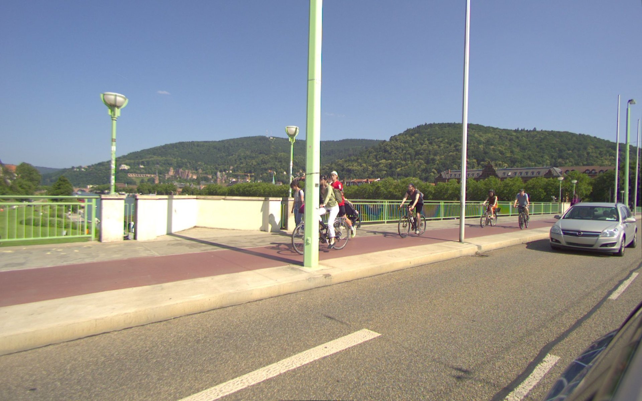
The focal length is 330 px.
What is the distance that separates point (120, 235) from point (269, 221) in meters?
4.23

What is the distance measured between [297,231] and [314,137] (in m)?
2.07

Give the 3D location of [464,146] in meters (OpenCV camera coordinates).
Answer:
(4.50, -1.48, 10.11)

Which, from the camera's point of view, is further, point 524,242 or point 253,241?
point 524,242

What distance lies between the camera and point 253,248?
773cm

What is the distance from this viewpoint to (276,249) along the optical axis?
7709 mm

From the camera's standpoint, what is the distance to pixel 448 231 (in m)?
12.4

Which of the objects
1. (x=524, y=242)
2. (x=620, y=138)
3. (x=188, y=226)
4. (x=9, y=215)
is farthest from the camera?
(x=620, y=138)

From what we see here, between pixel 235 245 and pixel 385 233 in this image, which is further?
pixel 385 233

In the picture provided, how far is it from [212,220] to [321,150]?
6.33m

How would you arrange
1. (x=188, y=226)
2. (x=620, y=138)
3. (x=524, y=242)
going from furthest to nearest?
(x=620, y=138) → (x=524, y=242) → (x=188, y=226)

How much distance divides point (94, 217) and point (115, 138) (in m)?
1.90

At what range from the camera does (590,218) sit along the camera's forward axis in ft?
32.8

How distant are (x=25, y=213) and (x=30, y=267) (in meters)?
2.49

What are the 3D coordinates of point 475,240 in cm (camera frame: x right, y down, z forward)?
(488, 130, 1022)

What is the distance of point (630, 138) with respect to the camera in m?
31.2

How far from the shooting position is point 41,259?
595 cm

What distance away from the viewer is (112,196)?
7.97 meters

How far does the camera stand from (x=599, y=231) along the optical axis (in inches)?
361

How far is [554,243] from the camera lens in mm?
10454

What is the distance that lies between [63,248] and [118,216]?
1.31 metres

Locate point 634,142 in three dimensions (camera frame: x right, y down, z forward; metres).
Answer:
(29.80, -4.87, 31.08)
